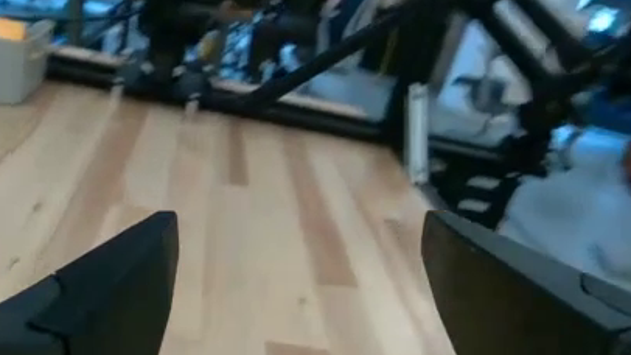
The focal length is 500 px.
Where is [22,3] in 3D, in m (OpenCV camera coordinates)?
(-2.427, -1.434, 3.850)

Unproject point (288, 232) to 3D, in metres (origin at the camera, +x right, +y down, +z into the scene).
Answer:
(-0.027, 0.052, 0.487)

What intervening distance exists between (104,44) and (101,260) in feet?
9.706

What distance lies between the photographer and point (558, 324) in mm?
71

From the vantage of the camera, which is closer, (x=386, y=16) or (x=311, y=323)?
(x=311, y=323)

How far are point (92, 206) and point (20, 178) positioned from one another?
7.6 centimetres

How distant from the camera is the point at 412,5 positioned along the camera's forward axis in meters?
0.703

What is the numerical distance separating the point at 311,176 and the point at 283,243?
0.166 m

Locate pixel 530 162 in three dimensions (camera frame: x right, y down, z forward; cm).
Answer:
(34.5, -2.5, 85.3)

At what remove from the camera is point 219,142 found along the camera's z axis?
63.6 centimetres

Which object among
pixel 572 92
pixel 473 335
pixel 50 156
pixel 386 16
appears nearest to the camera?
pixel 473 335

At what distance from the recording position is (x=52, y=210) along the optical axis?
40.6cm

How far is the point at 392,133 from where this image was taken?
0.789 meters

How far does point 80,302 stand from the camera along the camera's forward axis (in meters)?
0.063

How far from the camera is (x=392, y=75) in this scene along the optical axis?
2.503 feet

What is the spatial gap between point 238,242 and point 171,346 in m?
0.139

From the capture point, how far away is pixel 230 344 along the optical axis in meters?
0.338

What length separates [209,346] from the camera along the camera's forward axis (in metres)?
0.330

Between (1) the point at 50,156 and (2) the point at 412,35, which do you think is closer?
(1) the point at 50,156

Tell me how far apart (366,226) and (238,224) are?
0.143 metres

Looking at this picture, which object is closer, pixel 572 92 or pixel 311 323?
pixel 311 323

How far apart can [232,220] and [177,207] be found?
53 millimetres

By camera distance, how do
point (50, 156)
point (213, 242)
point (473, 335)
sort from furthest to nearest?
point (50, 156) > point (213, 242) > point (473, 335)
